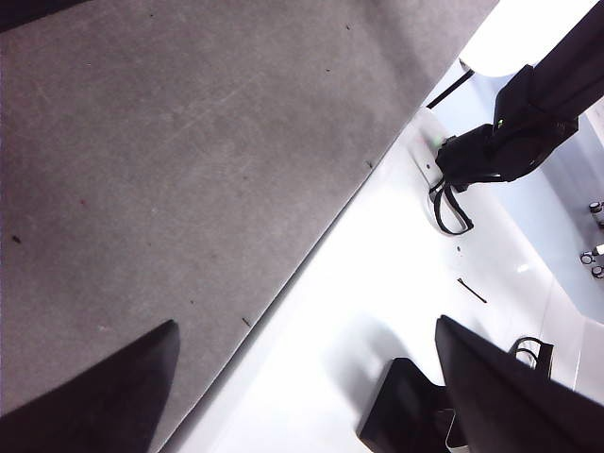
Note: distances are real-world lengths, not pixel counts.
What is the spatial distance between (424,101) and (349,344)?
0.33m

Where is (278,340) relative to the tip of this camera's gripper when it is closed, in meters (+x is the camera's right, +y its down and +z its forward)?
(-0.025, 0.060, 0.216)

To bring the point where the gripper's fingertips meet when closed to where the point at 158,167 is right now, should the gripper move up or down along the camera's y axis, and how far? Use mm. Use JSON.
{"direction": "up", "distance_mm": 73}

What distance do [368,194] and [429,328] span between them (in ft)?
0.51

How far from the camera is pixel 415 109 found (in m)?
0.53

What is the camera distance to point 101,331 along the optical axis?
0.872 feet

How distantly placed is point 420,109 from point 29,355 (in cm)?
47.2

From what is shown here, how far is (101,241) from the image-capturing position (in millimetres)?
277

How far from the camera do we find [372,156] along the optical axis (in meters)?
0.46

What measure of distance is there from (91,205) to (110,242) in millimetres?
27

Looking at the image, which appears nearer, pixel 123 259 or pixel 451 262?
pixel 123 259

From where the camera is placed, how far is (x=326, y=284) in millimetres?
381

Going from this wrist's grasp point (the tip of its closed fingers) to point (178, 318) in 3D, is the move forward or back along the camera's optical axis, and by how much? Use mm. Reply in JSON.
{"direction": "forward", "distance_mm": 173}

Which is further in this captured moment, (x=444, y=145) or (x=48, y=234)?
(x=444, y=145)

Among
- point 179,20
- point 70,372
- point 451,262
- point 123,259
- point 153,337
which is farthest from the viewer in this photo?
point 451,262

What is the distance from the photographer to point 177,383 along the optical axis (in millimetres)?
286

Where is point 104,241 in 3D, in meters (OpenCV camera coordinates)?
(-0.132, 0.009, 0.278)

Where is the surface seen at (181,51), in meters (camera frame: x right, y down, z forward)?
(-0.102, -0.141, 0.345)

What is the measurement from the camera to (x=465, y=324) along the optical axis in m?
0.49

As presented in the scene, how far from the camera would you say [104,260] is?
0.903ft

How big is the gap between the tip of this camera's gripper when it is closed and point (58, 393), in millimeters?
64

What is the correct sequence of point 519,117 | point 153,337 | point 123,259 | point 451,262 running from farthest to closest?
1. point 451,262
2. point 519,117
3. point 123,259
4. point 153,337

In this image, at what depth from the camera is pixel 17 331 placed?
24.0 cm

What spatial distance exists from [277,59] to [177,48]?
9.9 centimetres

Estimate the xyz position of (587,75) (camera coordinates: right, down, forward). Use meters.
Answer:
(0.233, -0.126, 0.359)

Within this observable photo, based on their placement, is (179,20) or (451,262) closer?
(179,20)

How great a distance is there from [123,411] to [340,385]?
0.977 ft
